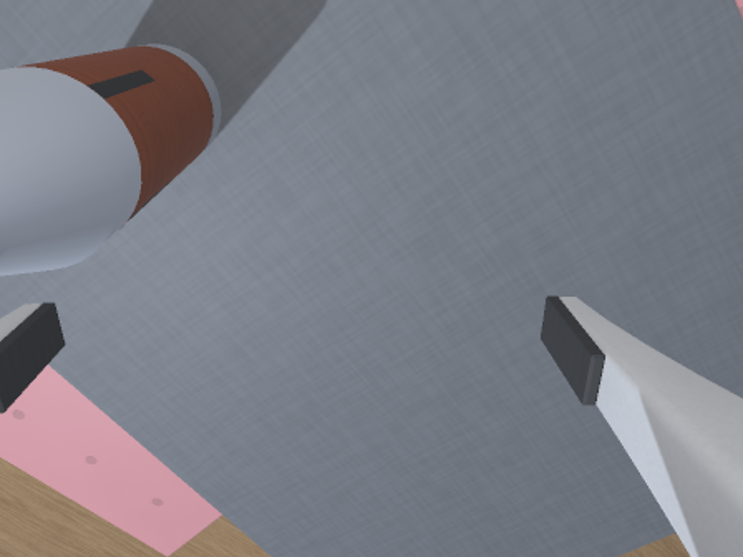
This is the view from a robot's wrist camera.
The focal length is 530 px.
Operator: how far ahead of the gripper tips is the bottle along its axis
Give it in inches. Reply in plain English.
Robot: Something like 0.6 inches.
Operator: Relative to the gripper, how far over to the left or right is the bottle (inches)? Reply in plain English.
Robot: I'd say 2.5 inches to the left.
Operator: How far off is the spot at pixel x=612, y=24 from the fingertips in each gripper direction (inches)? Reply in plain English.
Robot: Should be 5.0 inches to the right, 2.3 inches up and 6.1 inches forward.
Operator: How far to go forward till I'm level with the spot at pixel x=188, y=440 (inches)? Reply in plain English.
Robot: About 6.6 inches along the axis.
